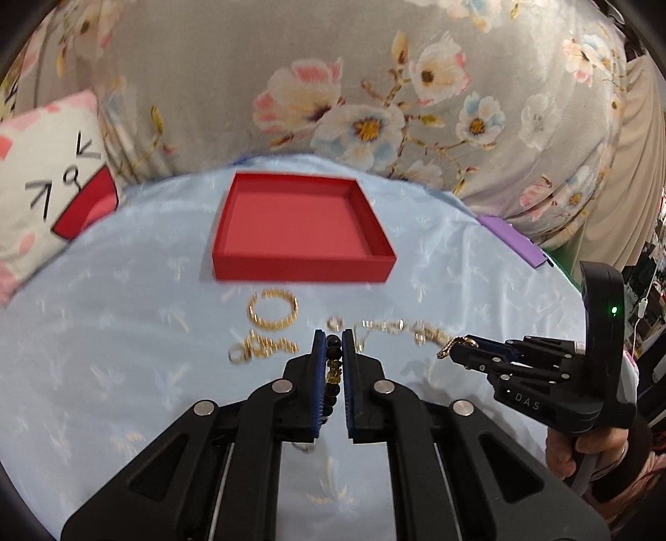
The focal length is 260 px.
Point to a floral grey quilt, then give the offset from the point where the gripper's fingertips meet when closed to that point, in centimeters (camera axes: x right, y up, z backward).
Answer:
(333, 83), offset (0.1, 41.6, -29.2)

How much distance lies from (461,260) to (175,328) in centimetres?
49.0

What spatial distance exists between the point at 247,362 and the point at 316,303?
0.118 m

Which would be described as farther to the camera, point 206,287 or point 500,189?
point 500,189

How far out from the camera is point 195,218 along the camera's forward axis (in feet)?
1.335

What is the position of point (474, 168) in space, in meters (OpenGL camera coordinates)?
(0.417, 0.300, -0.629)

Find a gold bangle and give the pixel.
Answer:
(273, 310)

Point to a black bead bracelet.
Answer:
(333, 375)

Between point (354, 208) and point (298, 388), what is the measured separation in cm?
45.8

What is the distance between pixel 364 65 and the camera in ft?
1.305

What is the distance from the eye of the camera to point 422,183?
26.33 inches

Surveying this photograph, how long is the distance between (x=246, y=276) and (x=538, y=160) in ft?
2.879

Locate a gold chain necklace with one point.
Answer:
[396,329]

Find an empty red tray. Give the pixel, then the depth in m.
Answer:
(302, 266), 0.317 m

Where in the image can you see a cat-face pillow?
(46, 183)

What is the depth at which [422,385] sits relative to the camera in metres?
0.244

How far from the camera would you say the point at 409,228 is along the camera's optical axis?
0.513m

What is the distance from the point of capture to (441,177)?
0.658m

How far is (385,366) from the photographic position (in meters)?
0.259

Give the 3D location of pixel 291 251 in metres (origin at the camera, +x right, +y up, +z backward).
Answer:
(-0.062, 0.027, -0.380)

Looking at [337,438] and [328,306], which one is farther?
[328,306]

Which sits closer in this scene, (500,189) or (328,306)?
(328,306)

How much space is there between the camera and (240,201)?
0.452 meters
